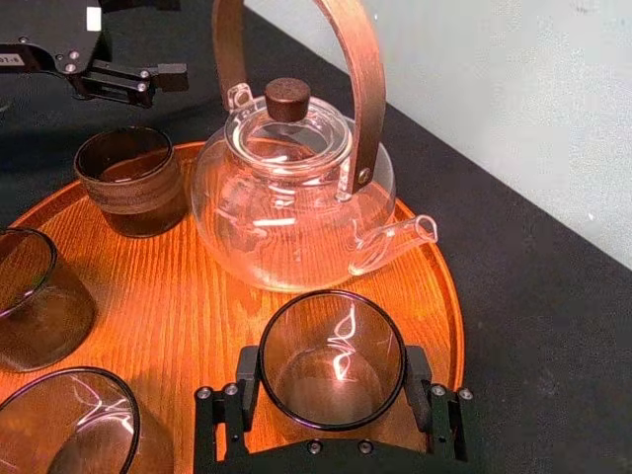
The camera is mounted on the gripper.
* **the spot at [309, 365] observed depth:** 0.212 meters
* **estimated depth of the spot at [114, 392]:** 0.191 meters
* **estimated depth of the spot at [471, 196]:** 0.356 meters
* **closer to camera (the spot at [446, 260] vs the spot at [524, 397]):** the spot at [524, 397]
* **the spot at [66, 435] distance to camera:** 0.202 meters
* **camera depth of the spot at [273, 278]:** 0.253 meters
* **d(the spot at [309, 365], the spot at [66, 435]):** 0.132 meters
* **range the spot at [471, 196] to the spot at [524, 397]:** 0.185 meters
